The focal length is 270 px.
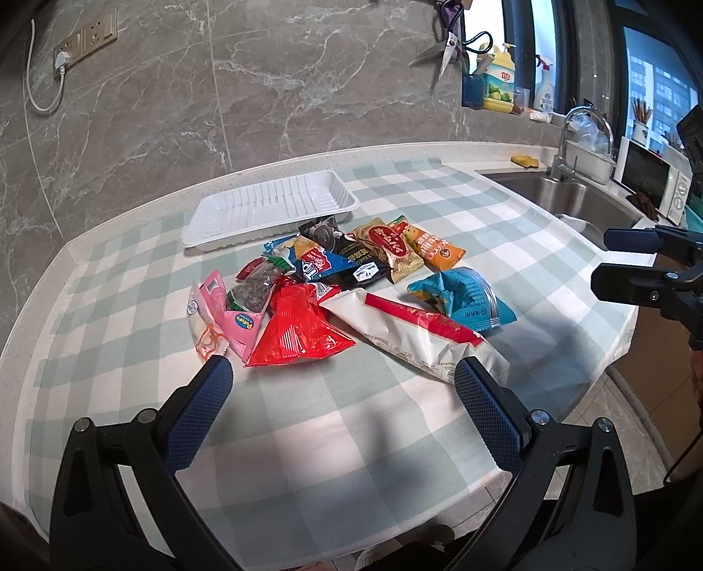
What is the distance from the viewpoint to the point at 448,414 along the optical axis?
0.178m

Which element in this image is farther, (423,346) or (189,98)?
(189,98)

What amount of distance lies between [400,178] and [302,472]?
555 millimetres

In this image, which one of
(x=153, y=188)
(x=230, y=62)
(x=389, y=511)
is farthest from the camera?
(x=153, y=188)

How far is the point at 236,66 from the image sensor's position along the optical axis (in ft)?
1.199

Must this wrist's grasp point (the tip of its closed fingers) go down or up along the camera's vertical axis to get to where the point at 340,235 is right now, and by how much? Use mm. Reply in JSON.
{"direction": "up", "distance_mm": 89}

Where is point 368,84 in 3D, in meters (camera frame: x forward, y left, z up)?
(0.482, -0.057, 0.435)

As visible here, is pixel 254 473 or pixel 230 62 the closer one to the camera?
pixel 254 473

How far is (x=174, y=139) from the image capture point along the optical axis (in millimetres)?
403

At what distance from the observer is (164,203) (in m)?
0.458

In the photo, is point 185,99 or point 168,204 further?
point 168,204

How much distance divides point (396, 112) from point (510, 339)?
1.842 ft

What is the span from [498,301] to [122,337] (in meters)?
0.415

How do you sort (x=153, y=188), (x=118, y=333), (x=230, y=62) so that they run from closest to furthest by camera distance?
1. (x=118, y=333)
2. (x=230, y=62)
3. (x=153, y=188)

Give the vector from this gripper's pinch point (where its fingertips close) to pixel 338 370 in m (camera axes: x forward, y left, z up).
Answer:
(0.088, 0.003, -0.038)

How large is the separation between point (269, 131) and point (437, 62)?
457 millimetres

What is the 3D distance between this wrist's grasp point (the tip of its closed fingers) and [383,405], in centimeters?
9.0

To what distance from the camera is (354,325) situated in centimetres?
23.4

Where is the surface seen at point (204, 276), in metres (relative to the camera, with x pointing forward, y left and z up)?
(0.328, 0.183, 0.007)

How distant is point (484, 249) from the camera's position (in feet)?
1.106

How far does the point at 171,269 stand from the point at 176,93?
345mm

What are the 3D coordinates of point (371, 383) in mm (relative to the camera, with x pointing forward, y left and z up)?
(207, -22, -81)

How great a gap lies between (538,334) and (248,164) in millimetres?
570

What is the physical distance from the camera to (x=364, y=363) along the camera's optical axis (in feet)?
0.729

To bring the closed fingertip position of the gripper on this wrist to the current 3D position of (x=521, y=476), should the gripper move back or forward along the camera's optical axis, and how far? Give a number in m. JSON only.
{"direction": "back", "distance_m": 0.090}

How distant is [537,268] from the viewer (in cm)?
30.2

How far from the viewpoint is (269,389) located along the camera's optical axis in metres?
0.205
